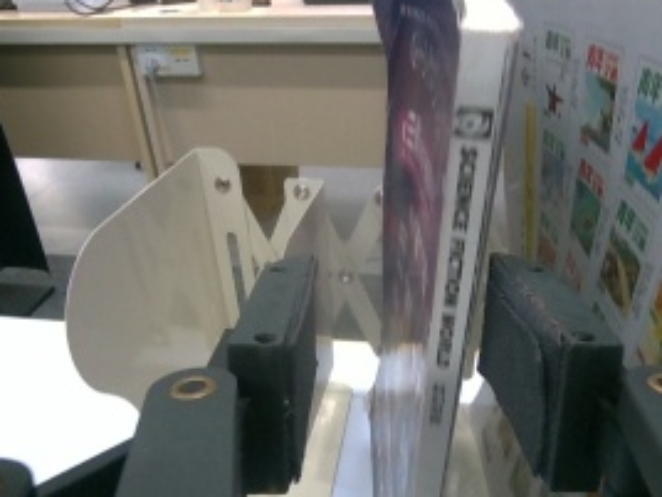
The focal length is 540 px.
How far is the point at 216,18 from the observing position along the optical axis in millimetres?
1411

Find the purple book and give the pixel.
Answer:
[423, 211]

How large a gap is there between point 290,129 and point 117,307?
4.416 ft

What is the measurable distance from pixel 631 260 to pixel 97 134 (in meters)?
1.728

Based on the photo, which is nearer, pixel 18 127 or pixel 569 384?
pixel 569 384

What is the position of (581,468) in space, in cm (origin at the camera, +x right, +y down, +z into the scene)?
(3.5, 3.1, 7.3)

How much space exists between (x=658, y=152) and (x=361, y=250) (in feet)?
0.690

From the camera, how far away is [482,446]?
317 millimetres

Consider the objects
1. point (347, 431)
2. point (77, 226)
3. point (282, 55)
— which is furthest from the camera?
point (77, 226)

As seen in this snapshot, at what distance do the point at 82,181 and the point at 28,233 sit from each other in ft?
3.474

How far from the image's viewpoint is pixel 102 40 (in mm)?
1479

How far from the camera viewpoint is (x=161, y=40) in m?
1.453

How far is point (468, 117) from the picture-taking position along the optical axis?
0.223 ft

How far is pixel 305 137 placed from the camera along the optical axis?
154.2 cm

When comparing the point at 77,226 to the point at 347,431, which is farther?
the point at 77,226

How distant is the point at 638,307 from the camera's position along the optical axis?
138 millimetres

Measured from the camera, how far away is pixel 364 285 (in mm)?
340

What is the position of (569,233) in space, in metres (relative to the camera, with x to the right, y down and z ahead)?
(0.087, -0.005, 0.193)
